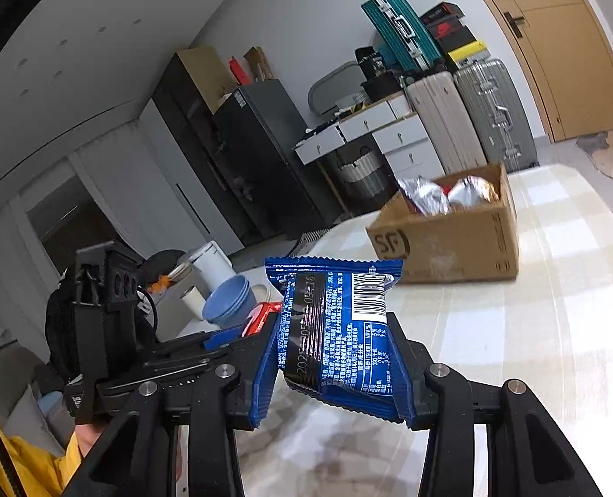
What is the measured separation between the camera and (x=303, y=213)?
2627 mm

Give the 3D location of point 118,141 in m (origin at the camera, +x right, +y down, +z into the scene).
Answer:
(-2.825, -1.572, 3.036)

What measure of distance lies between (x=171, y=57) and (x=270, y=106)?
1661mm

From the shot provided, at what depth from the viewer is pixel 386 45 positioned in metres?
1.492

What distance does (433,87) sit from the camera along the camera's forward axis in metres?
1.393

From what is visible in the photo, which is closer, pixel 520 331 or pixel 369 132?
pixel 520 331

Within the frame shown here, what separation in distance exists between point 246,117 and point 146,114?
2014 mm

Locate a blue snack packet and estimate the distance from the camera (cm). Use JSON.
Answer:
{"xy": [336, 327], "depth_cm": 11.2}

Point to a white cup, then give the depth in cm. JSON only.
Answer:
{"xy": [211, 262], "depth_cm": 121.0}

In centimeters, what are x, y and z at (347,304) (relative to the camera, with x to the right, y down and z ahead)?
(1.8, 2.6, 12.0)

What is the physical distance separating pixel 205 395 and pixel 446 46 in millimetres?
2119

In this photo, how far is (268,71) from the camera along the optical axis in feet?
7.754

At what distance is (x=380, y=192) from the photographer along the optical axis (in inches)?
84.53

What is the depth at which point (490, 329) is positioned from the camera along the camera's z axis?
0.251 meters

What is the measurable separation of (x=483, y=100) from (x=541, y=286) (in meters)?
1.646

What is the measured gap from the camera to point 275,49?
2.218 meters

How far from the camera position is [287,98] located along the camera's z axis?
8.009ft

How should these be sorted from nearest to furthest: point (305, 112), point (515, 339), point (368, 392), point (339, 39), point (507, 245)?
1. point (368, 392)
2. point (515, 339)
3. point (507, 245)
4. point (339, 39)
5. point (305, 112)
